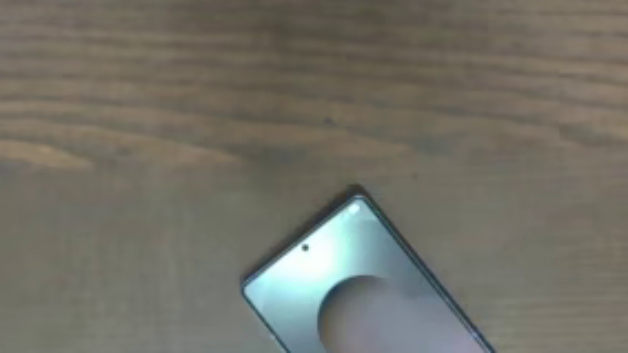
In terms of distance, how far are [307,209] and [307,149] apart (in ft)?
0.10

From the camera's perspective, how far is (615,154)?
376mm

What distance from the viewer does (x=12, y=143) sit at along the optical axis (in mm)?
370

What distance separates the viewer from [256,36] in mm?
385

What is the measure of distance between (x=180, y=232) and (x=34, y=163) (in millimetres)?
82

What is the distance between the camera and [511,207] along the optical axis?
1.209 ft

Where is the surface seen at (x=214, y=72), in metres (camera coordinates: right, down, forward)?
(-0.051, -0.054, 0.381)

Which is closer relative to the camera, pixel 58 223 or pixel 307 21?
pixel 58 223

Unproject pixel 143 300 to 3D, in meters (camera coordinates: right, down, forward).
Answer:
(-0.083, 0.061, 0.355)

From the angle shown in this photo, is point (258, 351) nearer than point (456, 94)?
Yes

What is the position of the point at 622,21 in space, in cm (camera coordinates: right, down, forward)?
(17.0, -8.6, 39.2)

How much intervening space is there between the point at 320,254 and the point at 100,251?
0.11 meters

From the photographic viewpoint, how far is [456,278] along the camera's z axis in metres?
0.36

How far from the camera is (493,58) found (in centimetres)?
38.5

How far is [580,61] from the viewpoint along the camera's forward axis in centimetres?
38.6

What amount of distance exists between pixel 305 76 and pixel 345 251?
0.10 m

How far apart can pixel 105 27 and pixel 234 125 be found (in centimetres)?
8.5

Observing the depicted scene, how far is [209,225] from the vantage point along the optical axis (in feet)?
1.19

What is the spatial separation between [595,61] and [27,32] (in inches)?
11.85

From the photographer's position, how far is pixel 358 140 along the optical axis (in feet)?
1.23
